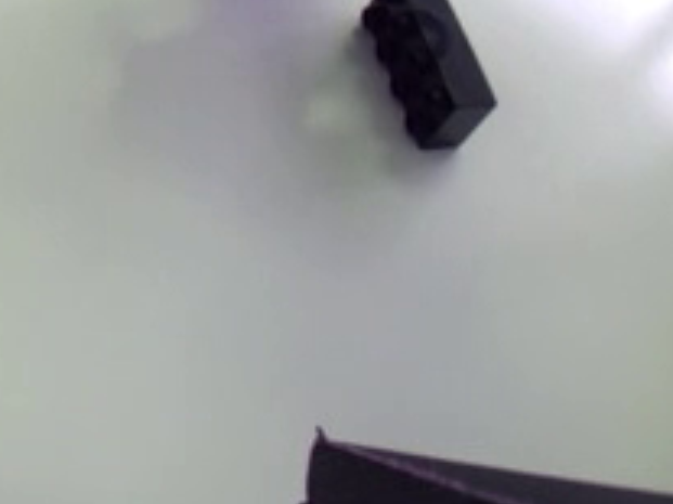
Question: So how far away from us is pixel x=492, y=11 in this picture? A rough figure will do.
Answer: It's roughly 0.32 meters from the lens.

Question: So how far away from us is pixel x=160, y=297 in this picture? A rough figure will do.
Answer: It's roughly 0.22 meters from the lens.

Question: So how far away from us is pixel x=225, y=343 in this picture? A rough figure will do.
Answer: It's roughly 0.22 meters from the lens.

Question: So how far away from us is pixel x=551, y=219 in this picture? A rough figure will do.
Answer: It's roughly 0.29 meters from the lens.

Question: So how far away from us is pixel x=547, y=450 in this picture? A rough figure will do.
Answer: It's roughly 0.25 meters from the lens.

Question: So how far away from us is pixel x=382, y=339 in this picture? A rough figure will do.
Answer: It's roughly 0.24 meters from the lens.

